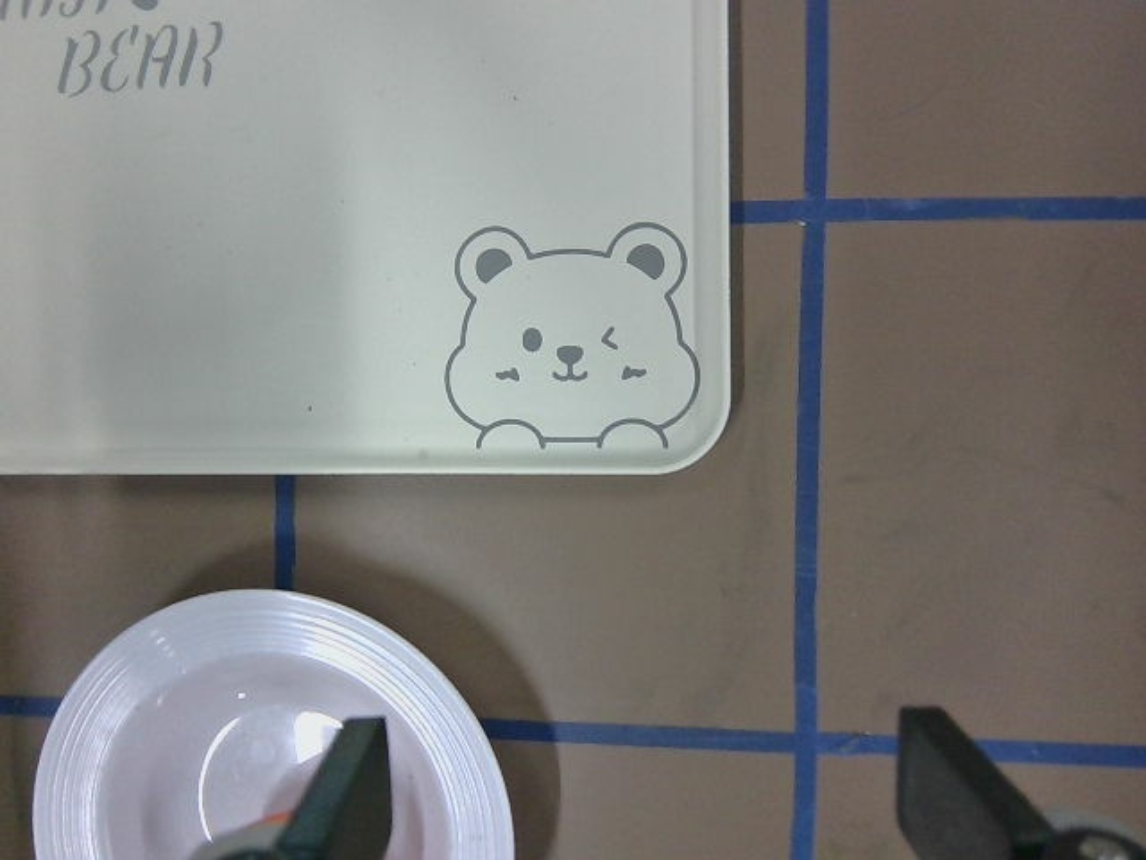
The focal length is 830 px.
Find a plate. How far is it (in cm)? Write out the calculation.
Position in the image: (192, 733)
Edges: (51, 725), (478, 725)
Size in the image = 478 - 51 = 427 px
Real size ≈ 19.6 cm
Depth = focal length · real size / size in the image = 830 · 19.6 / 427 = 38.1 cm
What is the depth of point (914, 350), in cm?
36.4
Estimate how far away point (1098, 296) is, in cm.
35.5
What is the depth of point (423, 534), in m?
0.389
